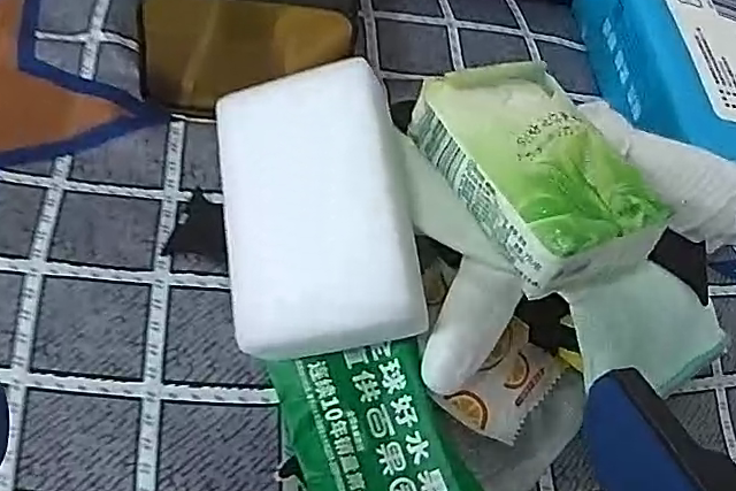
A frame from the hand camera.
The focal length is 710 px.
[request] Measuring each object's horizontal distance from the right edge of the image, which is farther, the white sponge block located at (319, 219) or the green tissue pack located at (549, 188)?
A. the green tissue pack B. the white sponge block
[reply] B. the white sponge block
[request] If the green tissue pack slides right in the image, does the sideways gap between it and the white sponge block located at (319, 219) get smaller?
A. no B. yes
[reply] A. no
